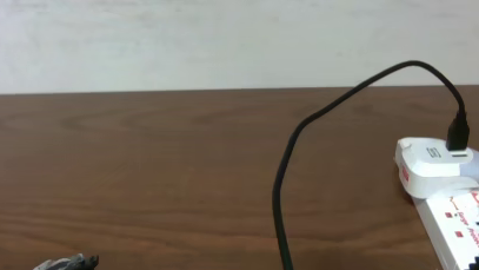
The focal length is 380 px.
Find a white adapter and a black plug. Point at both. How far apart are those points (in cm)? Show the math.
White adapter: pixel (441, 173), depth ≈ 32.8 cm
Black plug: pixel (458, 136), depth ≈ 33.3 cm
Difference across the image ≈ 3.7 cm
Depth difference = 33.3 − 32.8 = 0.5 cm
Straight-line distance = √(difference across the image² + depth difference²) = √(3.7² + 0.5²) = 3.7 cm
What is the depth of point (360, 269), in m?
0.301
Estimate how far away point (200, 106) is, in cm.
57.2
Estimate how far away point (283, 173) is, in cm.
41.2
